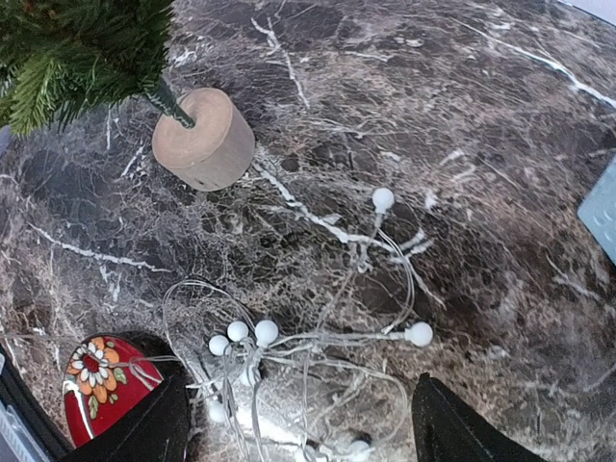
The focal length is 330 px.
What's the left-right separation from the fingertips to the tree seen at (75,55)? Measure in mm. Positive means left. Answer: 106
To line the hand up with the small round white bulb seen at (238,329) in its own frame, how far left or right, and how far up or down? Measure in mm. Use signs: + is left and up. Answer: (47, -82)
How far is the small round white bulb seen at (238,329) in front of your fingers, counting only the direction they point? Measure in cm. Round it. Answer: 12
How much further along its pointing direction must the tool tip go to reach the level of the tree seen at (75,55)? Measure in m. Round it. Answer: 0.08
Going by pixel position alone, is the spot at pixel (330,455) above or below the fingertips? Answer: below
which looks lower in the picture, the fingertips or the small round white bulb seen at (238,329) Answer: the fingertips
